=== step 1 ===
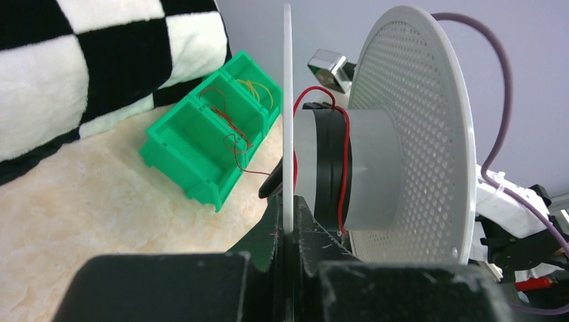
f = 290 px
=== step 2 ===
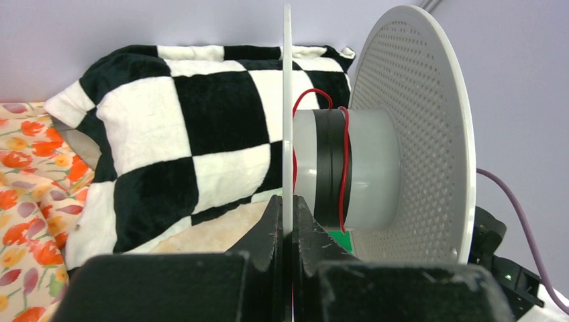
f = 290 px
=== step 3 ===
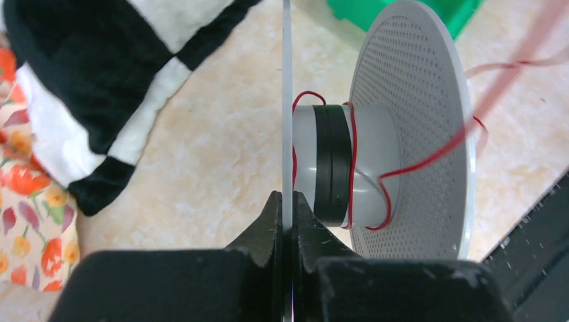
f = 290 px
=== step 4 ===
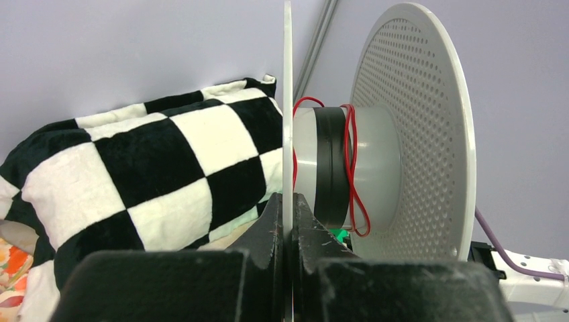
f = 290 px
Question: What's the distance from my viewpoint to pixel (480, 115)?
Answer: 65.7cm.

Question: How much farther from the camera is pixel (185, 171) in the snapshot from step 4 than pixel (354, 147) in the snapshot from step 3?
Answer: 40.4cm.

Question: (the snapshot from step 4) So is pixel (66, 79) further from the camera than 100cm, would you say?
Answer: No.

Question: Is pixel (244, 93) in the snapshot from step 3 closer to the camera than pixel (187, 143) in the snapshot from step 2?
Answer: Yes.

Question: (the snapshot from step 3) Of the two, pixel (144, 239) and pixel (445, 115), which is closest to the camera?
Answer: Pixel (445, 115).

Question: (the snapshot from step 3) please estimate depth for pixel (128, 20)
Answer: 25.9cm.

